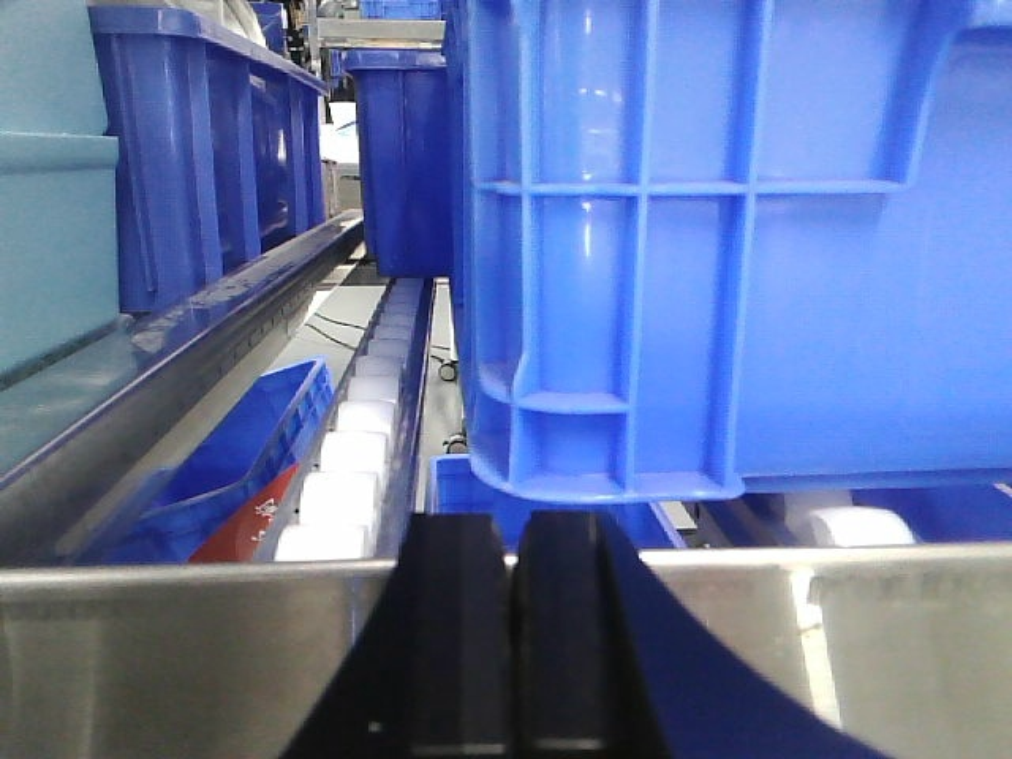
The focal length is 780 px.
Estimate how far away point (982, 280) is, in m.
0.223
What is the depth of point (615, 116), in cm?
20.1
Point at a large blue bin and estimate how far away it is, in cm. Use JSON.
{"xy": [219, 181], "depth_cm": 50.8}
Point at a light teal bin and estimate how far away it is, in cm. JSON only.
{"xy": [57, 177], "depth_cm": 36.6}
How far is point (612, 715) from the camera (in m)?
0.073
